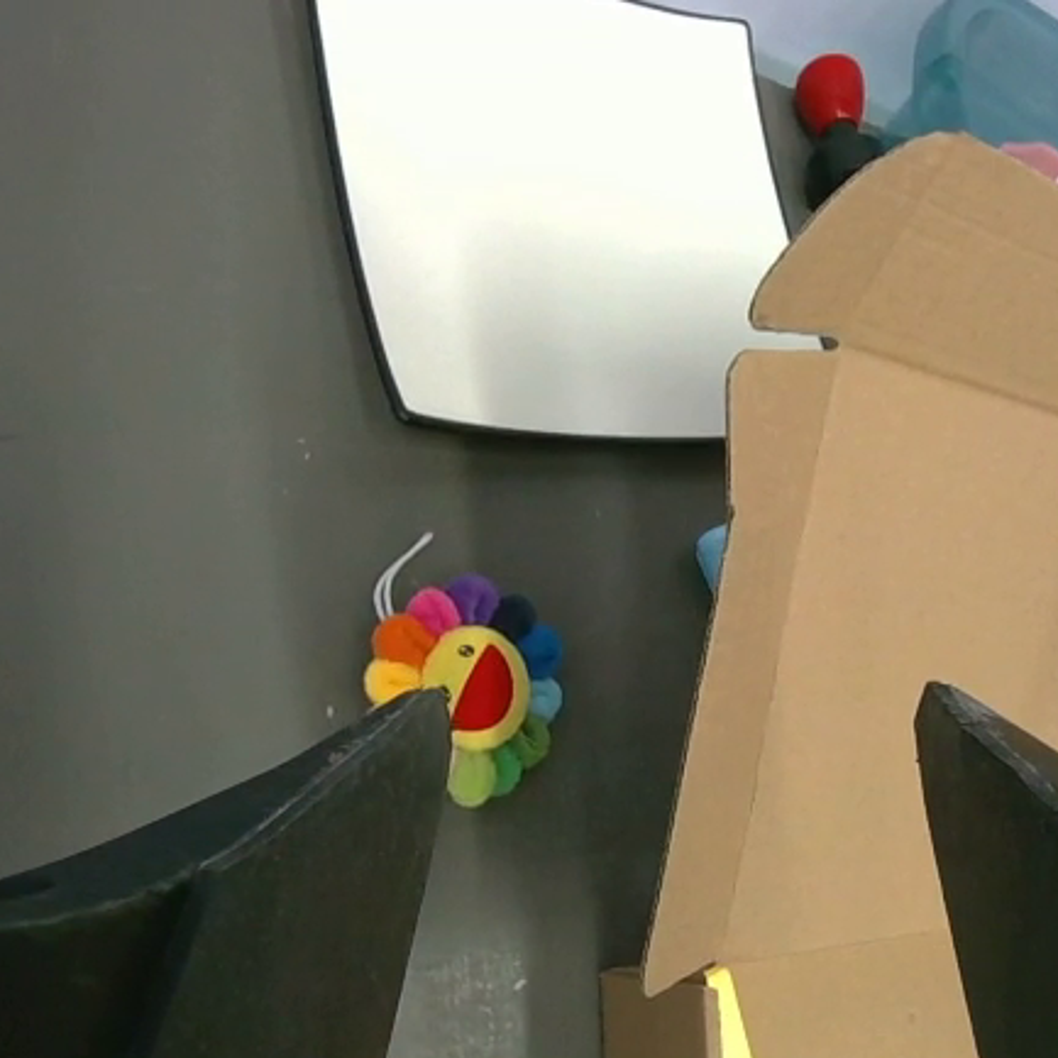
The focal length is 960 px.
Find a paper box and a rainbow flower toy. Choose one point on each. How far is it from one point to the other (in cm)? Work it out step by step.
Paper box: pixel (1005, 499), depth ≈ 30.8 cm
Rainbow flower toy: pixel (472, 641), depth ≈ 30.6 cm
Offset in the image plane ≈ 17.8 cm
Depth offset = 30.8 − 30.6 = 0.2 cm
Total distance = √(offset in the image plane² + depth offset²) = √(17.8² + 0.2²) = 17.8 cm
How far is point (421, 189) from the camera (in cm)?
34.3
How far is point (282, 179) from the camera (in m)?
0.329
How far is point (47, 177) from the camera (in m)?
0.286
